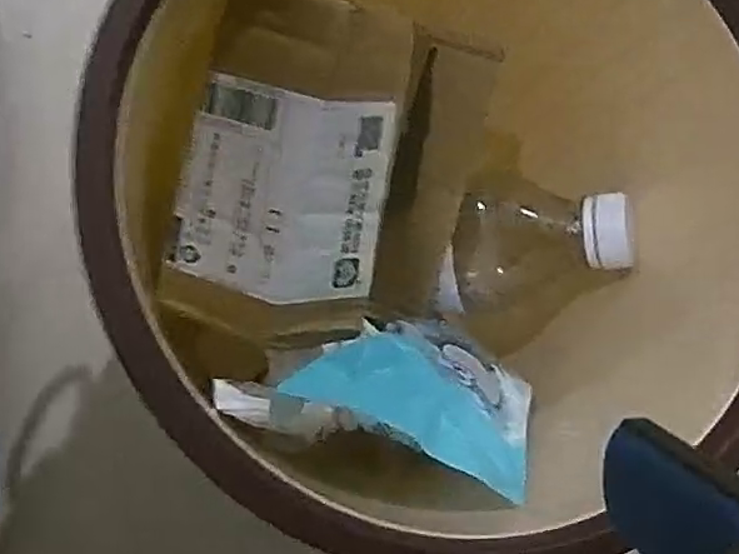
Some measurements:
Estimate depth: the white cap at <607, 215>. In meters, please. 0.371
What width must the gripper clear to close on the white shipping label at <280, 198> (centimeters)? 7.4
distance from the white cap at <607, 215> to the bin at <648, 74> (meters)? 0.063
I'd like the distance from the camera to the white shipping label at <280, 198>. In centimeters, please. 32.8
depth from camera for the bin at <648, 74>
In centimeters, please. 34.1
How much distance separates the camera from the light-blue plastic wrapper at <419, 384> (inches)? 12.4
